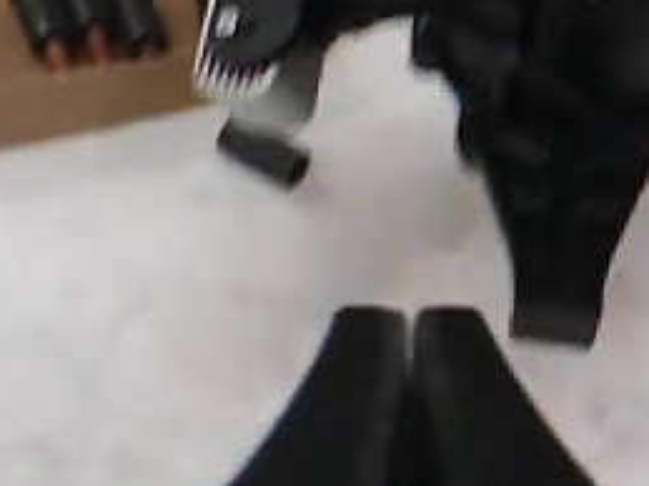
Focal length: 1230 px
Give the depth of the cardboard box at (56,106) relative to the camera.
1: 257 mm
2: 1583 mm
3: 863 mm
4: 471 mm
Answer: 4: 471 mm
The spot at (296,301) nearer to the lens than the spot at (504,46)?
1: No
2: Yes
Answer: 1: No
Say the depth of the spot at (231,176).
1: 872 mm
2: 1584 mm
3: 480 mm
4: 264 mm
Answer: 3: 480 mm
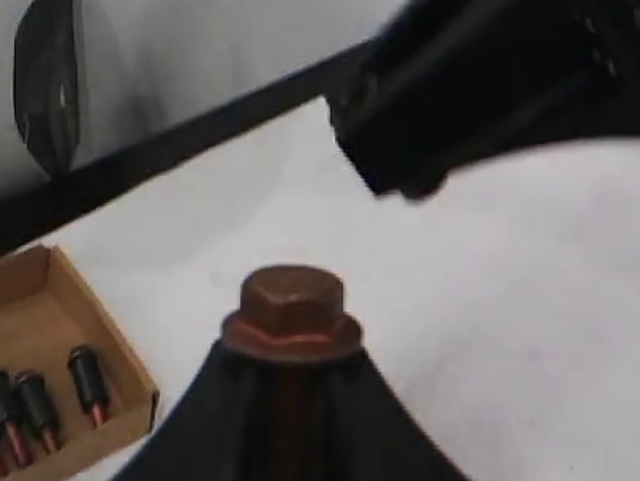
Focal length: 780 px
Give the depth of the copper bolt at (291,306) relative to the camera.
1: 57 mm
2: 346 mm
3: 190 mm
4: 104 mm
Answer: 4: 104 mm
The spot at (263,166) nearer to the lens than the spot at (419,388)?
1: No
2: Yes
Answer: 1: No
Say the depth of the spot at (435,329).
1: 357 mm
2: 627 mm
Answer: 2: 627 mm
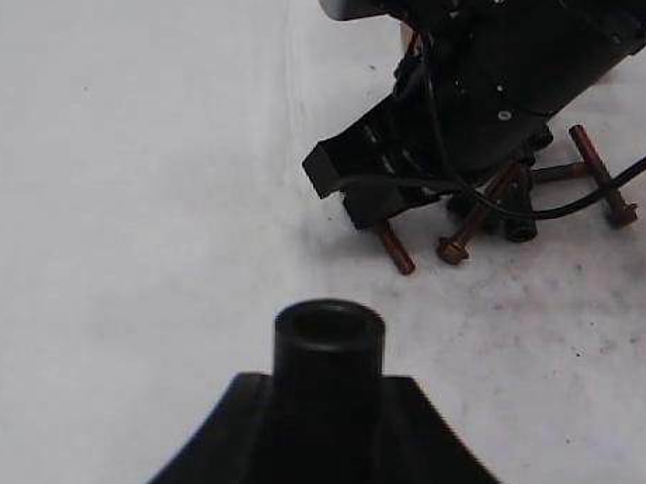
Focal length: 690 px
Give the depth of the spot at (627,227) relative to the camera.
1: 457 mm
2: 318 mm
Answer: 1: 457 mm
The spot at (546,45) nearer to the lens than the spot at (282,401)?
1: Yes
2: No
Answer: 2: No
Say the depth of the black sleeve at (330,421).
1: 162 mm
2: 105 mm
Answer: 2: 105 mm
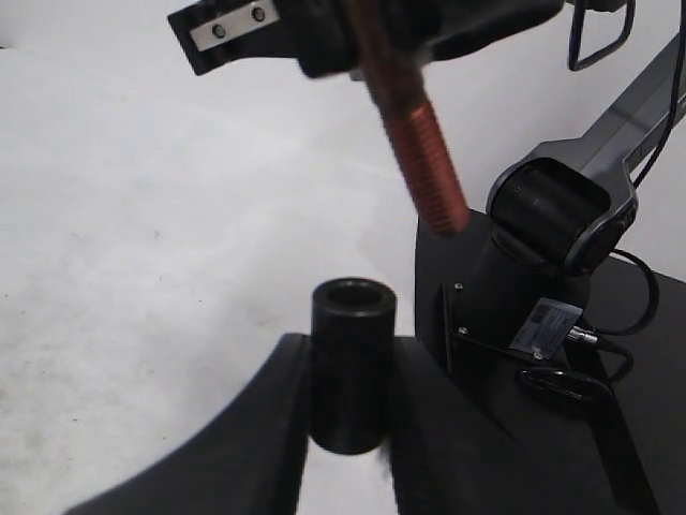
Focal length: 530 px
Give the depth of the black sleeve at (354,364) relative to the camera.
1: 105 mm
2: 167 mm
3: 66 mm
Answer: 1: 105 mm
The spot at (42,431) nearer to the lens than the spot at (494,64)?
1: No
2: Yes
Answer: 2: Yes
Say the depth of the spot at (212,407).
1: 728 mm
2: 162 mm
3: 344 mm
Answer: 3: 344 mm
